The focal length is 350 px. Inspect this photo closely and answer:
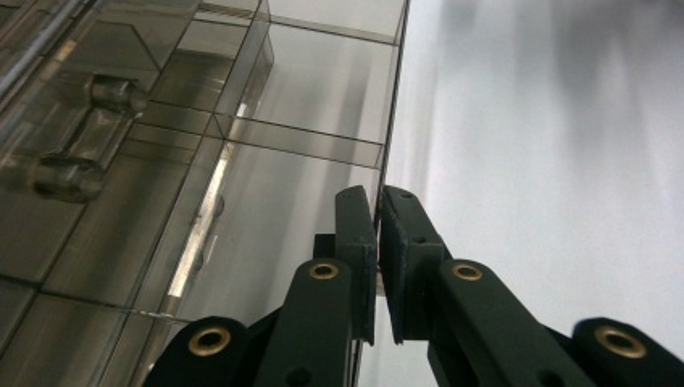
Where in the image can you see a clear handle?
(76, 136)

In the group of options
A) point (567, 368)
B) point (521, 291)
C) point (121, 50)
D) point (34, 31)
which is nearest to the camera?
point (567, 368)

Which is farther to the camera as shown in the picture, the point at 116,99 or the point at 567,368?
the point at 116,99

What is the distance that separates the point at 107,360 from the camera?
13.7 cm

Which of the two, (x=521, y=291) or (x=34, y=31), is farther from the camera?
(x=521, y=291)

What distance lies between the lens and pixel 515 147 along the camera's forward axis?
19.0cm

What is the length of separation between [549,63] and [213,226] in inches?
8.65

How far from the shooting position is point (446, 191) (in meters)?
0.18

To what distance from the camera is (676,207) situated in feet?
0.57

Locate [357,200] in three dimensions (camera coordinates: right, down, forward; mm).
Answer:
(4, 2, 100)

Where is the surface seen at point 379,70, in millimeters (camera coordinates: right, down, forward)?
(23, -76, 215)

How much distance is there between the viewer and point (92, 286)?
157 mm

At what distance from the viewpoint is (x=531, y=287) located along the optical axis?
157 mm

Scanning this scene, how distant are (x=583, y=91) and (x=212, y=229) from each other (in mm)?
224

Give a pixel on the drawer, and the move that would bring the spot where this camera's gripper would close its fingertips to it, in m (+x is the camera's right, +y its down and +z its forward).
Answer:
[266, 200], offset (-0.047, -0.004, 0.063)

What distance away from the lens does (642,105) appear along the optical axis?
0.661ft

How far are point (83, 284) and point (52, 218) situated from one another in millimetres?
91

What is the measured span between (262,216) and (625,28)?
0.859 feet

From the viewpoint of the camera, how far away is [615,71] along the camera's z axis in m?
0.21
